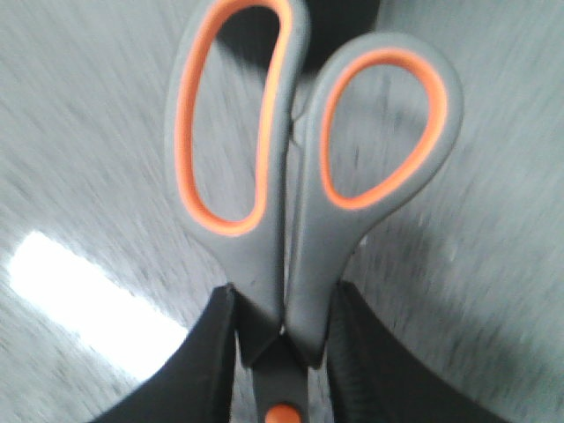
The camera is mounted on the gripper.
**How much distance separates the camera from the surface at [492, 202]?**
Approximately 0.190 meters.

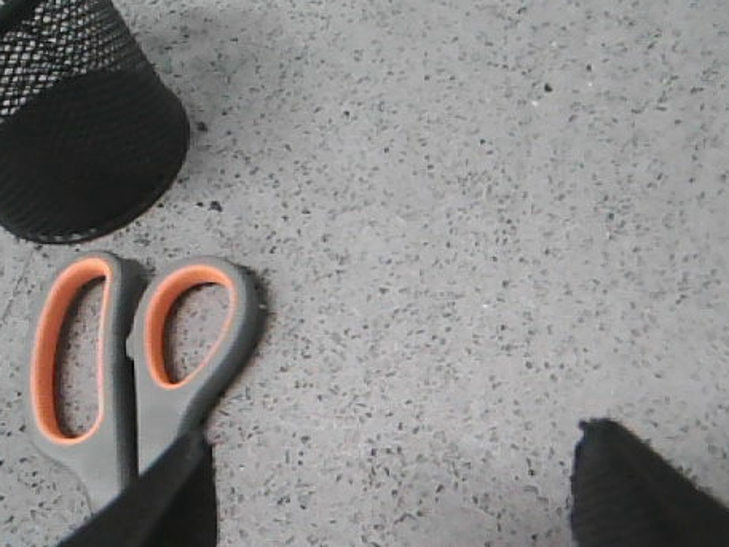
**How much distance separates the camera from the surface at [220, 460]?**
Approximately 0.241 meters.

